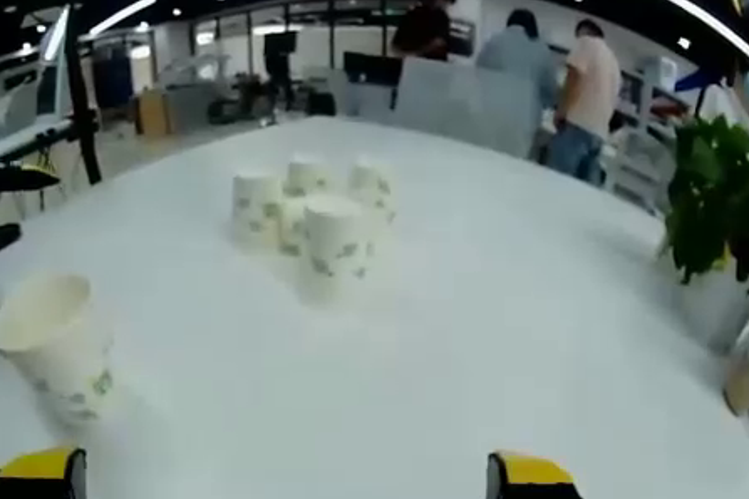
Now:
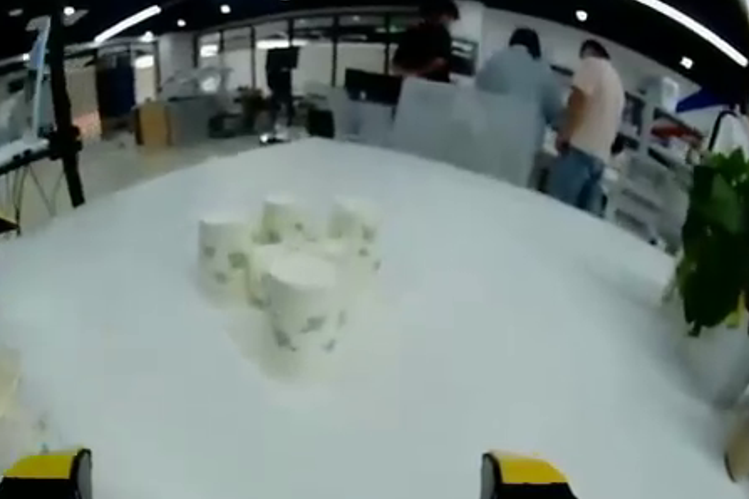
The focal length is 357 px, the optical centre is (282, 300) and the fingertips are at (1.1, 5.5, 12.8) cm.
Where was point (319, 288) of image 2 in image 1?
[351, 217]
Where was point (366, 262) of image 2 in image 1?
[382, 212]
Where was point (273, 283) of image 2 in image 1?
[311, 218]
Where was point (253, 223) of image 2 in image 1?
[282, 178]
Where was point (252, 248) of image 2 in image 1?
[283, 199]
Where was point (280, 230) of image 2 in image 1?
[305, 186]
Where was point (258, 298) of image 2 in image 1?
[290, 245]
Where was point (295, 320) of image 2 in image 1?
[332, 247]
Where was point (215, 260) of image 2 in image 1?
[249, 210]
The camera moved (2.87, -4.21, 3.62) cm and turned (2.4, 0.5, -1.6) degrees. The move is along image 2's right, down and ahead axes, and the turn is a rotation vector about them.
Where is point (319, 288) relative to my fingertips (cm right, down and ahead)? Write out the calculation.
Same point in image 1: (351, 217)
Lens distortion: small
Corrected for the turn = (351, 217) rotated by (-2.4, -0.5, 1.6) degrees = (349, 235)
Parallax in y = 235 − 288 = -53 px
Pixels from centre = 235 − 300 = -65 px
Depth = (focal length × move down − pixels from centre × move ahead) ÷ parallax = (357 × (-4.21) − (-65) × 3.62) ÷ (-53) = (-1502.97 − (-235.3)) ÷ (-53) = -1267.67 ÷ (-53) = 23.9 cm
Right of the camera = (x − centre x) × depth ÷ focal length = (319 − 282) × 23.9 ÷ 357 = 2.5 cm
Down from the camera = (y − centre y) × depth ÷ focal length = (288 − 300) × 23.9 ÷ 357 = -0.8 cm
From the fingertips = (right, down, depth) − fingertips = (2.5, -0.8, 23.9) − (1.1, 5.5, 12.8) = (1.4, -6.3, 11.1) cm
Would the fingertips close on that exact spot? no
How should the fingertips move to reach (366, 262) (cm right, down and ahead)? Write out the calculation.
Same point in image 1: (382, 212)
Lens distortion: too large to triangulate
Depth by eye ≈ 35.6 cm
Right of the camera ≈ 8.5 cm
Down from the camera ≈ -3.9 cm
From the fingertips = (right, down, depth) − fingertips = (8.5, -3.9, 35.6) − (1.1, 5.5, 12.8) = (7.4, -9.4, 22.8) cm
Would the fingertips close on that exact spot? no
